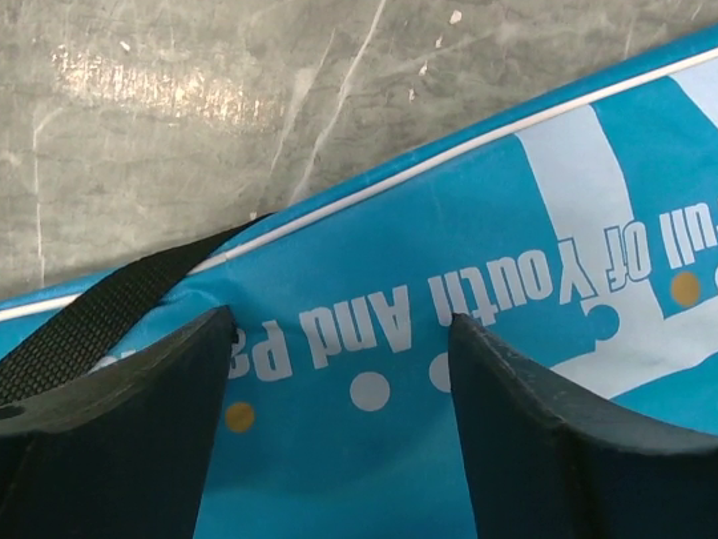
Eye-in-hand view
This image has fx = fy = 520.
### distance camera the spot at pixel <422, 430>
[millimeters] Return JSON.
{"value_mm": 158}

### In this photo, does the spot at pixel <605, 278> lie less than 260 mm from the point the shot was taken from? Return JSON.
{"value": true}

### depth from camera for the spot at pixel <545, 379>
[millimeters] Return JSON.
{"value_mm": 95}

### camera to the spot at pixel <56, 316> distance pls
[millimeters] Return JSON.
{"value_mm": 149}

